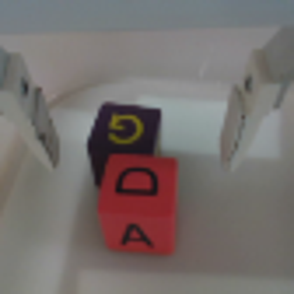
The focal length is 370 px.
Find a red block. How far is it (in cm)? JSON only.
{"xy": [138, 204], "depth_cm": 16.3}
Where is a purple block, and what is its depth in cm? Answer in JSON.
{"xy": [117, 127], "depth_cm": 19.1}
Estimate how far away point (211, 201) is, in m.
0.206
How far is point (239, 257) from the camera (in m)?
0.184
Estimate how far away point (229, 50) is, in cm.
25.8
